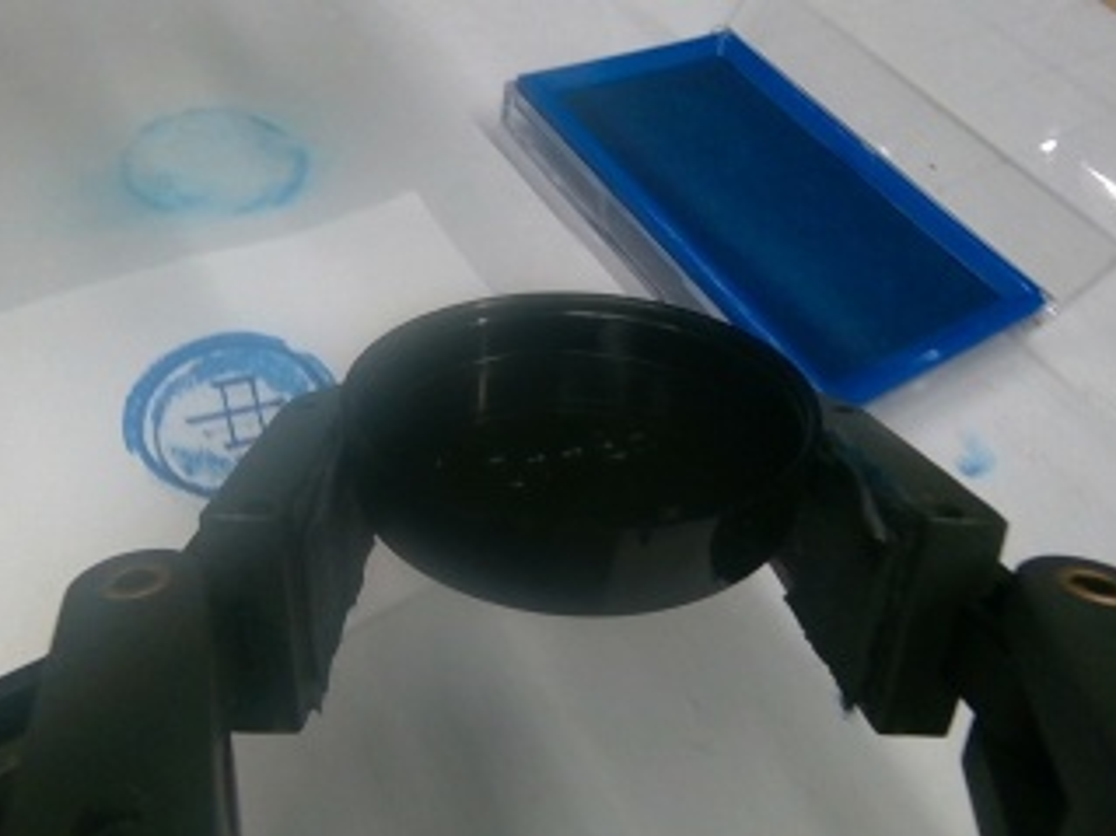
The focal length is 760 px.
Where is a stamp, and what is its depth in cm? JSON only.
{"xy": [211, 393], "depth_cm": 16.5}
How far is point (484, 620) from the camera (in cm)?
14.5
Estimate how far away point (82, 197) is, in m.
0.192
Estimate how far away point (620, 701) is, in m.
0.140
